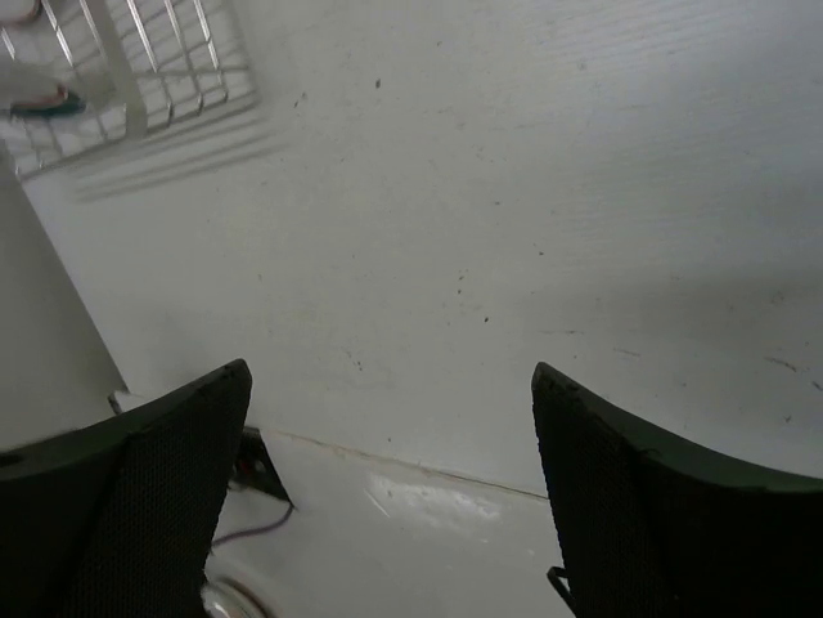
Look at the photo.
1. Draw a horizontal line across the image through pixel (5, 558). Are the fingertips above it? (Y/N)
Y.
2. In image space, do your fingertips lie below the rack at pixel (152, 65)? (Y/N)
Y.
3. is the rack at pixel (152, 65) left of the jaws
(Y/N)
Y
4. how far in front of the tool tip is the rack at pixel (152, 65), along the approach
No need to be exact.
That'd be 14 inches.
